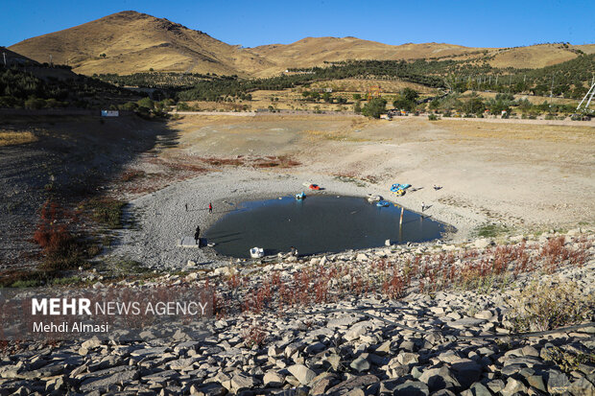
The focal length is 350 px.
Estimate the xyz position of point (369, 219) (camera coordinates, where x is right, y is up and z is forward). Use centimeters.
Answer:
(614, -179, 2930)

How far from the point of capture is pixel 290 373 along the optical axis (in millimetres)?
7184

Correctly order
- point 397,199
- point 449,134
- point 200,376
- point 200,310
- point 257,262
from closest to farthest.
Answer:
point 200,376
point 200,310
point 257,262
point 397,199
point 449,134

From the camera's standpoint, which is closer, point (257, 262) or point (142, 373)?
point (142, 373)

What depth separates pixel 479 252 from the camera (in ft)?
58.3

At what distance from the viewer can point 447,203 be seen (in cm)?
3091

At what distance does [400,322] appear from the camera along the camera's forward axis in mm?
9867

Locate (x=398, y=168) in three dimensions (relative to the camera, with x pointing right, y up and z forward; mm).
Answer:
(12160, 3573, 41500)

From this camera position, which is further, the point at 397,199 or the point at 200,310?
the point at 397,199

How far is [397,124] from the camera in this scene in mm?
67125

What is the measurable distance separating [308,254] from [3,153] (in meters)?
32.5

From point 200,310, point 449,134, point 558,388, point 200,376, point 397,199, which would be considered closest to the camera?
point 558,388

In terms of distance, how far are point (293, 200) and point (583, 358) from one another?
28455 millimetres

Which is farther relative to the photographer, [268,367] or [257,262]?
[257,262]

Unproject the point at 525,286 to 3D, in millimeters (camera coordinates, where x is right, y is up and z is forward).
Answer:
(8240, -3192, 12492)

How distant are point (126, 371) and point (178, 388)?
158 cm

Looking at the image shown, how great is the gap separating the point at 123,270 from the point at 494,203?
28.0 metres

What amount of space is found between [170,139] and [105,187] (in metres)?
31.9

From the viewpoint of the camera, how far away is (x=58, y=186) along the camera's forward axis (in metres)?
30.7

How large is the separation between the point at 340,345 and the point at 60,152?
140 feet

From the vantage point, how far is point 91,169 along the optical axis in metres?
38.8

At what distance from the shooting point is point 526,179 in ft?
108

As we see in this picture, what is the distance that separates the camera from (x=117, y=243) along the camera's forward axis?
22.1 meters
